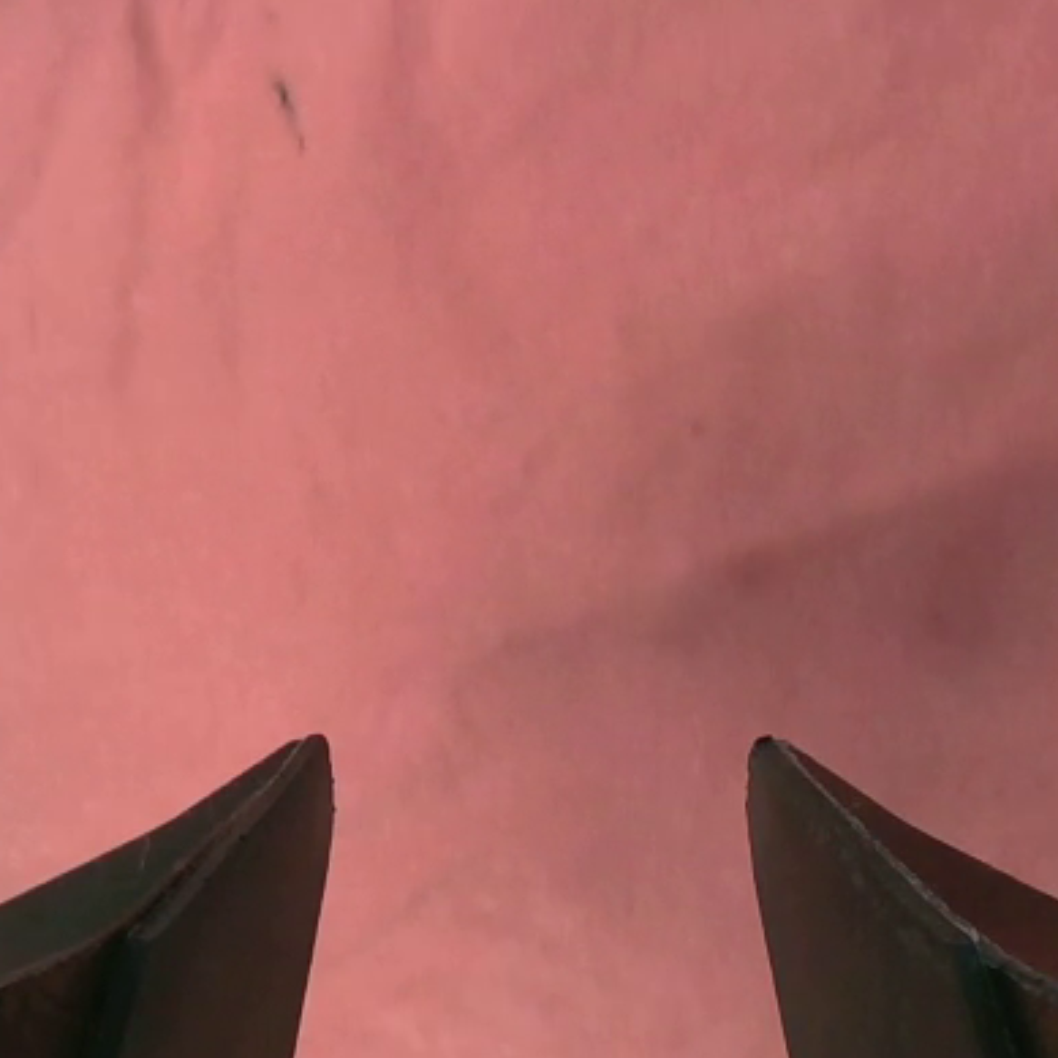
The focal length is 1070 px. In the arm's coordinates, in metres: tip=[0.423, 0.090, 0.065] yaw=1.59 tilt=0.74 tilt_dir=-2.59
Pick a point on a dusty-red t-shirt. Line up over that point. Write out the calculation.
Dusty-red t-shirt: at (539, 384)
Where the gripper would land: (657, 674)
Error right in the picture ≈ -0.021 m
Error up in the picture ≈ 0.051 m
Picture right, in the arm's axes = (cos(yaw), sin(yaw)) = (cos(1.59), sin(1.59)) = (-0.019, 1.000)
Picture up, in the arm's axes = (-sin(yaw), cos(yaw)) = (-1.000, -0.019)
Move = error right × picture right + error up × picture up = -0.021 × (-0.019, 1.000) + 0.051 × (-1.000, -0.019) = (-0.051, -0.022) m
Target = tip + move = (0.423, 0.090) + (-0.051, -0.022) = (0.372, 0.068) m
Distance to move = √((-0.051)² + (-0.022)²) = 0.056 m
Lined up to begin with (within 0.02 m)? 0.056 ≥ 0.02, so no
